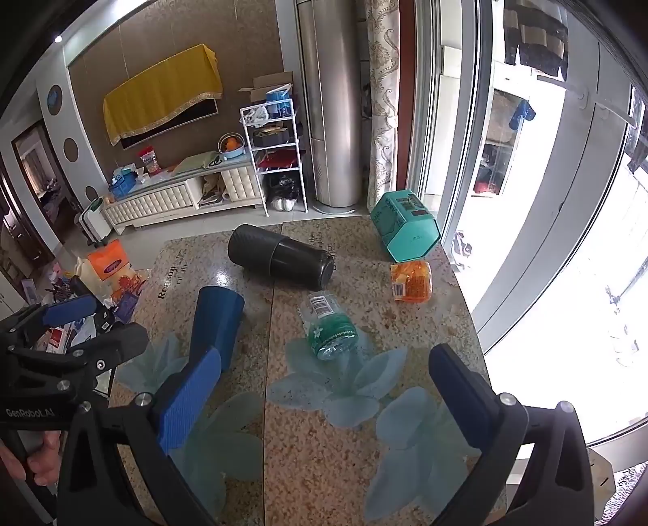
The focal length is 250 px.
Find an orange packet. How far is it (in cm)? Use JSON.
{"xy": [412, 276], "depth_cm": 34.0}
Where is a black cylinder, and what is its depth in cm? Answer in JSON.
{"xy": [266, 253], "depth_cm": 38.5}
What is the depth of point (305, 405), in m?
0.29
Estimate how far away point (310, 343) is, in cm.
30.8
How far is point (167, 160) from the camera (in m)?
1.86
